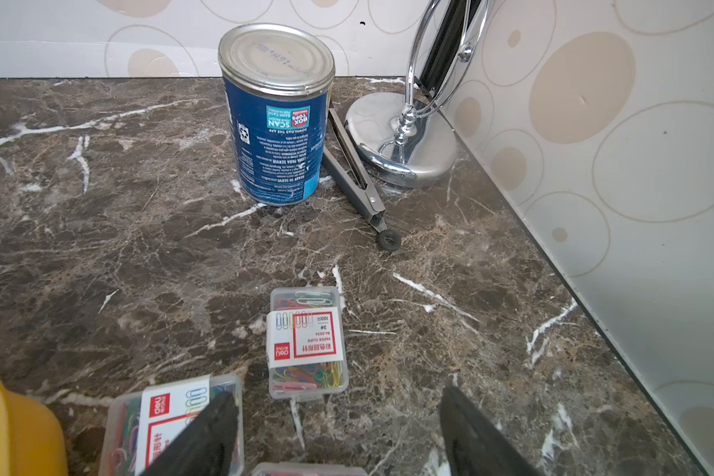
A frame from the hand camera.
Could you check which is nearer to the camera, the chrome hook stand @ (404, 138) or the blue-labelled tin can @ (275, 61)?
the blue-labelled tin can
